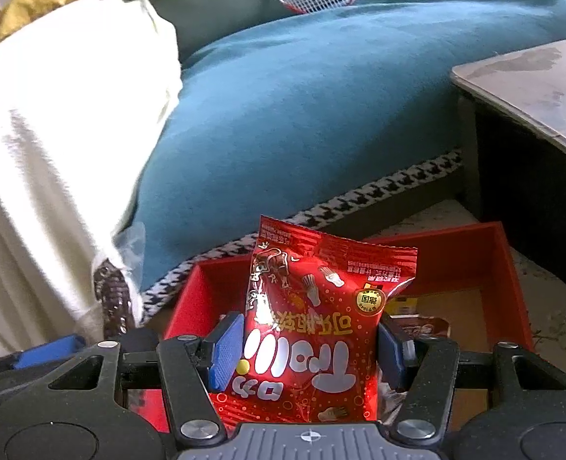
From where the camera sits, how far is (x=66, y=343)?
0.196m

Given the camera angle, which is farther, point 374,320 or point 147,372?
point 374,320

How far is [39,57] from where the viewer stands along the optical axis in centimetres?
28.5

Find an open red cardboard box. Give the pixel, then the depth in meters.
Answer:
[473, 258], 0.275 meters

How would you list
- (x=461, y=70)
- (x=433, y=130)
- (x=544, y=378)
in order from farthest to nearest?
1. (x=433, y=130)
2. (x=461, y=70)
3. (x=544, y=378)

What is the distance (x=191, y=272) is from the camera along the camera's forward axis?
0.353 meters

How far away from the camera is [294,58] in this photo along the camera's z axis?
44.4cm

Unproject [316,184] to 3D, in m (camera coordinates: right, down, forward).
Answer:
(0.030, -0.041, 0.332)

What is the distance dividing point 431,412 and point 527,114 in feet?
0.813

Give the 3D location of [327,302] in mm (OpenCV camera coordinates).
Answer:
(16, 27, 132)

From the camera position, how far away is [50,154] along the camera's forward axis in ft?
0.882

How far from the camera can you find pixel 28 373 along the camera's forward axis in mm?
115

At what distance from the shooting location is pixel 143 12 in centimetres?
53.4

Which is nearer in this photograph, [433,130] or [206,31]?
[433,130]

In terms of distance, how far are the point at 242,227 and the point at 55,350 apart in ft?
0.656

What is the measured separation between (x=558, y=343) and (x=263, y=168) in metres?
0.296

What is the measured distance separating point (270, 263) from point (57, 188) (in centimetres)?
24.2

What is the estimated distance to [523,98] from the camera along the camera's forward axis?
230mm
